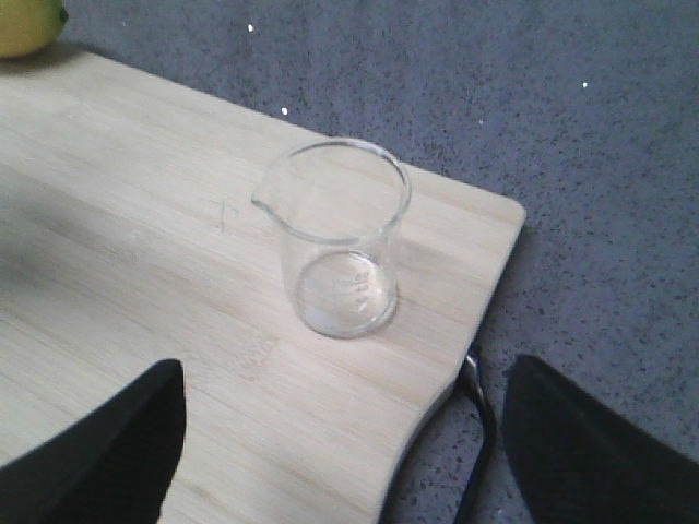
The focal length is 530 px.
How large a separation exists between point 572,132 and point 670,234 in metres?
0.085

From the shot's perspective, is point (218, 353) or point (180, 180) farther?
point (180, 180)

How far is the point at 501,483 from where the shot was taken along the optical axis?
193 millimetres

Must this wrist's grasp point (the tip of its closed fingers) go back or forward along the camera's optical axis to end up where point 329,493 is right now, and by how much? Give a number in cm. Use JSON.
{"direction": "forward", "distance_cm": 5.5}

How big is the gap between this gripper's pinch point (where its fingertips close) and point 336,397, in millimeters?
80

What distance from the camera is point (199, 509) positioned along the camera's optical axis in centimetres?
17.0

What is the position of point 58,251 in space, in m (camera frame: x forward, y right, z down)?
(0.238, -0.130, 0.000)

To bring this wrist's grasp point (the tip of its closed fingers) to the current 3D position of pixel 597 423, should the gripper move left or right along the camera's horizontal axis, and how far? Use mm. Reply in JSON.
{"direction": "right", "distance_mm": 39}

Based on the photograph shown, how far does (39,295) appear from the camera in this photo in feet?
0.729

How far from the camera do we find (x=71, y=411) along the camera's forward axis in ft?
0.625

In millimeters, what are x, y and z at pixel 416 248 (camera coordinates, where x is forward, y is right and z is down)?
(239, 28, -1)

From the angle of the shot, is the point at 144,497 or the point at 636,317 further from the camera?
the point at 636,317

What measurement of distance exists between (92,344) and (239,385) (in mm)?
61

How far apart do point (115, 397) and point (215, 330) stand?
0.118 meters

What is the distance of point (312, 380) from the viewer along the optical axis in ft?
0.650

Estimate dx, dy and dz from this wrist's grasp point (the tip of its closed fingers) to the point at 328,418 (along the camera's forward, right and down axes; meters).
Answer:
(0.071, -0.010, 0.027)

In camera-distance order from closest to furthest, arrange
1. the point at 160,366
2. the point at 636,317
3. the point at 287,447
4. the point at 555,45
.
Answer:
the point at 160,366 → the point at 287,447 → the point at 636,317 → the point at 555,45

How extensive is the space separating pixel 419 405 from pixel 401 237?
80mm

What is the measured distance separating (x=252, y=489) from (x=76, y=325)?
0.323 feet

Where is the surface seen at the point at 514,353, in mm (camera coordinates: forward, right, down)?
(226, 68, 43)

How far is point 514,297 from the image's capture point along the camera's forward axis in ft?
0.801

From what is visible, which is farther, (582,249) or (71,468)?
(582,249)

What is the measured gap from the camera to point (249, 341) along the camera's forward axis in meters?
0.209

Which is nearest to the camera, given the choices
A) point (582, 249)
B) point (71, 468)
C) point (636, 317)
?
point (71, 468)

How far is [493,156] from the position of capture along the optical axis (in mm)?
307

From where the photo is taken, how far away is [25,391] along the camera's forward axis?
19.5 cm

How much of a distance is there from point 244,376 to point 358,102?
205mm
